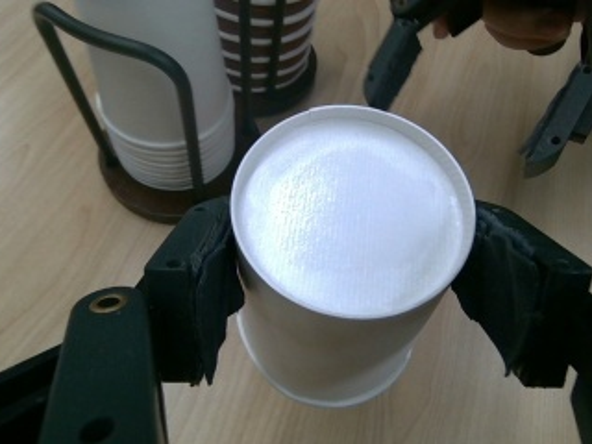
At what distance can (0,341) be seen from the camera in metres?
0.215

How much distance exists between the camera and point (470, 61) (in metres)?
0.365

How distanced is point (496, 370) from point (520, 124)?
0.210m

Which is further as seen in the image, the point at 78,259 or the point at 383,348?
the point at 78,259

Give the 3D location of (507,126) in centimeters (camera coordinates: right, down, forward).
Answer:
(17.8, -8.0, 33.1)

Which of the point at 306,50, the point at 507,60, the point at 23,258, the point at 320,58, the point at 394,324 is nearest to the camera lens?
the point at 394,324

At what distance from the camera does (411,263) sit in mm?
83

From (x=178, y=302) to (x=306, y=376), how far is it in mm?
51

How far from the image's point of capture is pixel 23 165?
0.266m

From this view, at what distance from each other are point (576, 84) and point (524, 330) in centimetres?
11.5

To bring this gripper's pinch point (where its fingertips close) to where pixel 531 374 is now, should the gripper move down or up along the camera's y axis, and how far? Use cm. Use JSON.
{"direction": "down", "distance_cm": 2.7}

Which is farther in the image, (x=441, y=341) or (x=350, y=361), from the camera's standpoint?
(x=441, y=341)

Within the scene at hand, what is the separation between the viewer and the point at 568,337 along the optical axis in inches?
2.79

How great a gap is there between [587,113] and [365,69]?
222 millimetres

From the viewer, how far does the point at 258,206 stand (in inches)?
3.49

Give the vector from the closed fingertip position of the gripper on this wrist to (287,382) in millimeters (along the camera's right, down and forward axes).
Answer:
(-15, 47, 11)

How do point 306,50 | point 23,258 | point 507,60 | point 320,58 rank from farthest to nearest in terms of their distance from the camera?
point 507,60
point 320,58
point 306,50
point 23,258

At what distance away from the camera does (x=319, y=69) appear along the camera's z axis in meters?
0.337

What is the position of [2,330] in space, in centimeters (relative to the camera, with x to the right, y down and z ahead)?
(-15.8, 5.8, 21.8)

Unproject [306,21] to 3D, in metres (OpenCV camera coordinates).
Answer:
(0.007, -0.133, 0.265)

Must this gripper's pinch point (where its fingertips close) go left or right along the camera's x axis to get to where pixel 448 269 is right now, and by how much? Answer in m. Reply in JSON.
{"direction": "right", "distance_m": 0.019}

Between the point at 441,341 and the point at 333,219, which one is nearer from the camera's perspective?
the point at 333,219

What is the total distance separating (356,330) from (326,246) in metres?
0.018

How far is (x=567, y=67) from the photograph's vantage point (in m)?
0.377

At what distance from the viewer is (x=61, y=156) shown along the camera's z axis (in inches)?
10.73

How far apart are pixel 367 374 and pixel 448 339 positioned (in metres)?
0.158

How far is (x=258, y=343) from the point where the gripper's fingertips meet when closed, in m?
0.040
